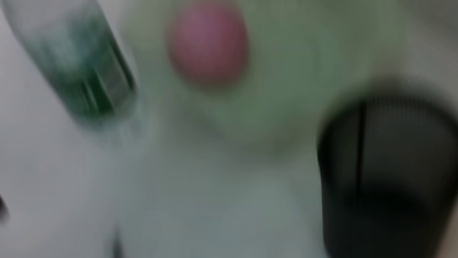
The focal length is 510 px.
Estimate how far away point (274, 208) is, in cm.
41.0
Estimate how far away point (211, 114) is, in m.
0.457
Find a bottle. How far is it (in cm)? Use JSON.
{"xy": [60, 25], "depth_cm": 32.9}
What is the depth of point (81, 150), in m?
0.464
